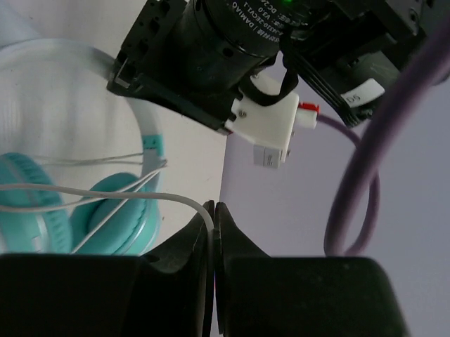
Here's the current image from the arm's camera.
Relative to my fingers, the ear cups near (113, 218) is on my left.
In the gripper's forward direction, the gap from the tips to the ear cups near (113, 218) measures 3 cm.
